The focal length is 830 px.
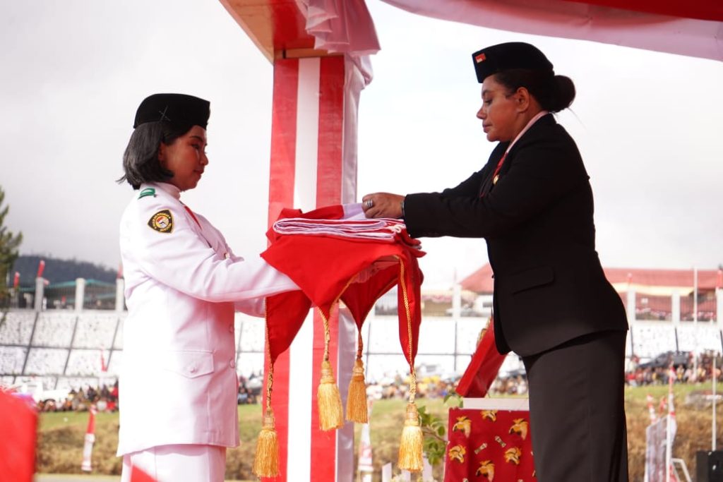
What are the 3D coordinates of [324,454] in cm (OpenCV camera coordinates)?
(-17, 96, 376)

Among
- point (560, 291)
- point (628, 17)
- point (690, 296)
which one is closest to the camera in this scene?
point (560, 291)

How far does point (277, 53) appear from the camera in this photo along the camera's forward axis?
13.4ft

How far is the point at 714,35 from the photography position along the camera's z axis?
12.3 feet

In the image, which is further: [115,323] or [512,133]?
[115,323]

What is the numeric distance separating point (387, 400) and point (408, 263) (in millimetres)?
5473

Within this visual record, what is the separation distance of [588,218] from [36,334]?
658 cm

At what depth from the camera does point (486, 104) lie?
2.39 m

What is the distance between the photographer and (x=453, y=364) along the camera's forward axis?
25.0 feet

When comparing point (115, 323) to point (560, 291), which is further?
point (115, 323)

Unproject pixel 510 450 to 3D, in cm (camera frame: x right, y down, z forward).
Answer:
(61, 86, 342)

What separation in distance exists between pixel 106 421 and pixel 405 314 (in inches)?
241

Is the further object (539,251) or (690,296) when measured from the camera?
(690,296)

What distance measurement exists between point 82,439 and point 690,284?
5.73 metres

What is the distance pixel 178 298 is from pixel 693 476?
6.05 m

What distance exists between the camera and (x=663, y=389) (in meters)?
7.42

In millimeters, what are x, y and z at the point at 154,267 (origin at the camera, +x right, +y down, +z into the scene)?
(-548, 71, 2199)

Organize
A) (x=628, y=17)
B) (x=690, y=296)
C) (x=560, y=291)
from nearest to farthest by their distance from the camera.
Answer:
(x=560, y=291) → (x=628, y=17) → (x=690, y=296)

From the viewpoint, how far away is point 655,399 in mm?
7453

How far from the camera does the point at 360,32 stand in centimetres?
356

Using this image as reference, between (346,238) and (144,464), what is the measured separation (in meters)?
0.80

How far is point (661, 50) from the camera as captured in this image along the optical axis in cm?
380

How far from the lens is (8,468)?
2.38 ft
